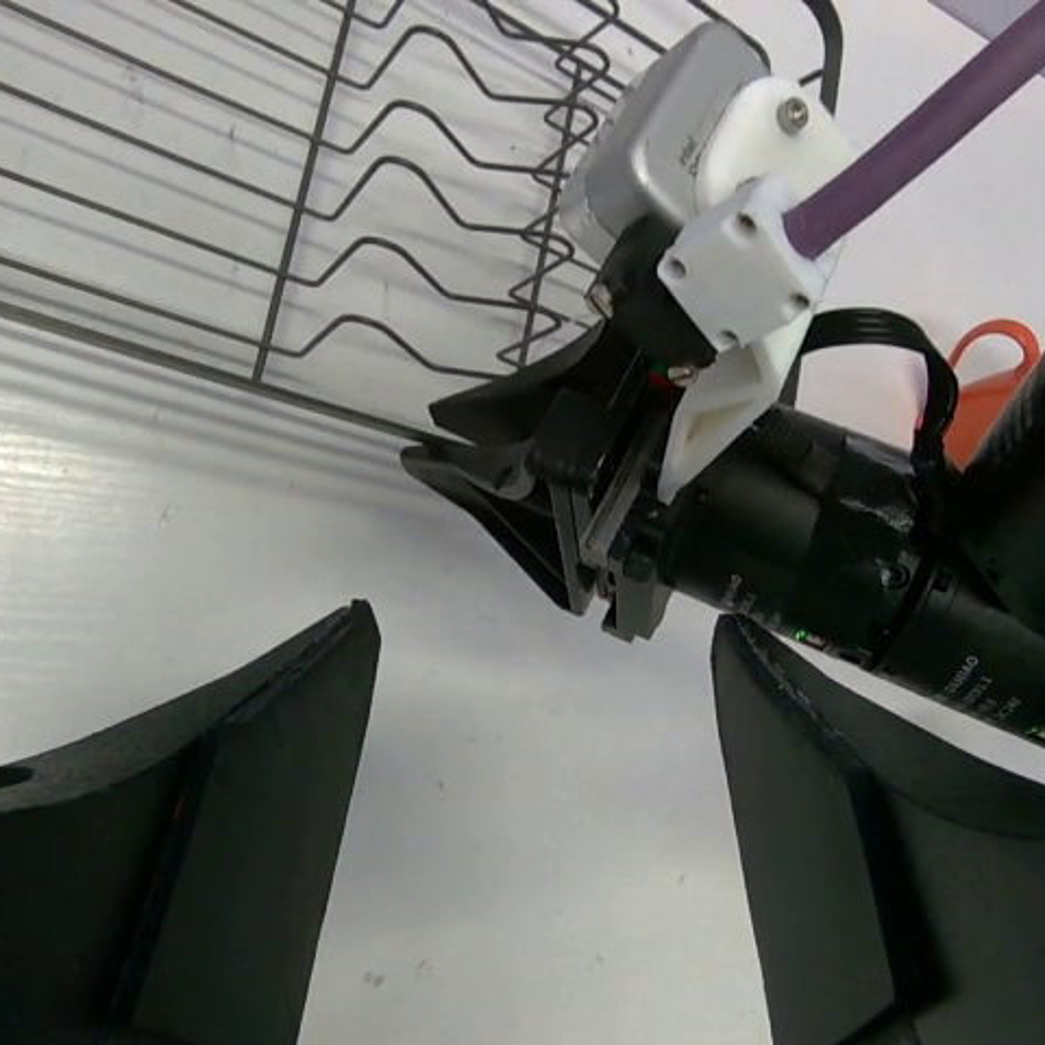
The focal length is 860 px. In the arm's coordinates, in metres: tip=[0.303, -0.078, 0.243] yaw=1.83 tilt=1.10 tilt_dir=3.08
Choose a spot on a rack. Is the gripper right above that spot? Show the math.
Rack: pixel (257, 197)
Spot straight below the gripper: (263, 629)
Error right in the picture ≈ -0.014 m
Error up in the picture ≈ 0.180 m
Picture right, in the arm's axes = (cos(yaw), sin(yaw)) = (cos(1.83), sin(1.83)) = (-0.256, 0.967)
Picture up, in the arm's axes = (-sin(yaw), cos(yaw)) = (-0.967, -0.256)
Move = error right × picture right + error up × picture up = -0.014 × (-0.256, 0.967) + 0.180 × (-0.967, -0.256) = (-0.170, -0.060) m
Goal = tip + move = (0.303, -0.078) + (-0.170, -0.060) = (0.133, -0.138) m
Distance to move = √((-0.170)² + (-0.060)²) = 0.180 m
Lined up (within 0.02 m)? 0.180 ≥ 0.02, so no
